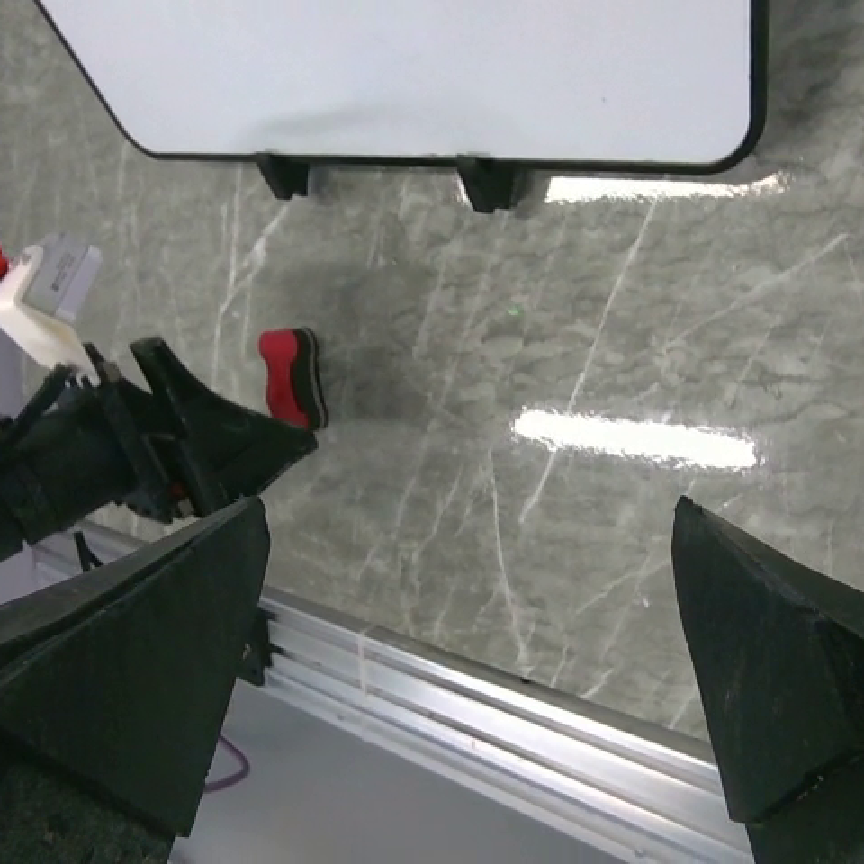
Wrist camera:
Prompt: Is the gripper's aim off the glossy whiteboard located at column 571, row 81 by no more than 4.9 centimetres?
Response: Yes.

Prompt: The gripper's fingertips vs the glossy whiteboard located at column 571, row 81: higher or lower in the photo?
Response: Lower.

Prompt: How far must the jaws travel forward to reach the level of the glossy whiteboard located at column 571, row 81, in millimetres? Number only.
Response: 215

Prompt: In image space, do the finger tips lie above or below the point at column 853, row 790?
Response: Above.

